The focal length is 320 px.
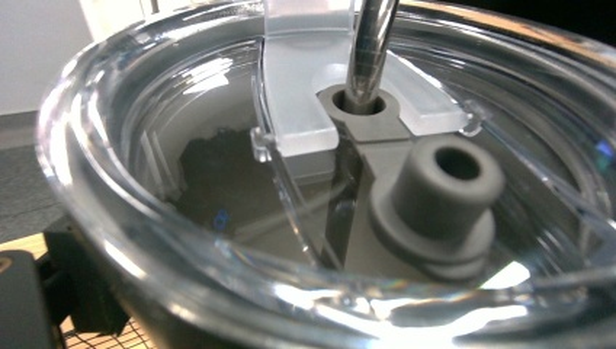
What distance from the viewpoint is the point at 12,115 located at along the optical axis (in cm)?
134.5

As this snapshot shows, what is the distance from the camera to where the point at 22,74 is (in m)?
1.278

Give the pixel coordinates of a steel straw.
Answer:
(369, 44)

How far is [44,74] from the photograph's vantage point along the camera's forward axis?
1.309 meters

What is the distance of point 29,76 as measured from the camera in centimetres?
129.3

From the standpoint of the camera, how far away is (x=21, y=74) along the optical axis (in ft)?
4.188

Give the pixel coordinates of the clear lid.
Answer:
(182, 131)

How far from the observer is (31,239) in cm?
31.4
